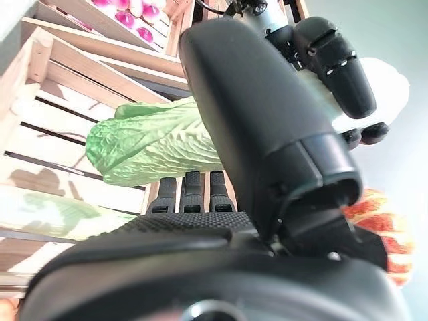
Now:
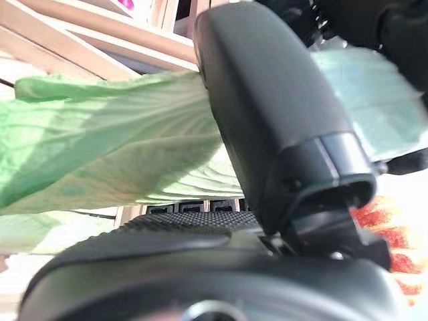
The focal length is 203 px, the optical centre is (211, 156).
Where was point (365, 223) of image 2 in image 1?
[356, 211]
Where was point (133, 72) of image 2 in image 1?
[155, 93]
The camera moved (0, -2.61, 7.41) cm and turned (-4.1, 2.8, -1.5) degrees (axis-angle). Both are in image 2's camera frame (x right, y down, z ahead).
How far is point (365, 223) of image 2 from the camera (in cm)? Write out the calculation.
Same point in image 1: (356, 211)
Lens distortion: small
With the camera's turn undone = (356, 211) rotated by (4.1, -2.8, 1.5) degrees = (338, 198)
Shift in x = 338 - 365 = -27 px
Pixels from centre = 338 - 211 = 127 px
Depth = (focal length × move right - pixels from centre × move ahead) / shift = (203 × 0 - 127 × 7.41) / (-27) = (0 - 941.07) / (-27) = -941.07 / (-27) = 34.9 cm
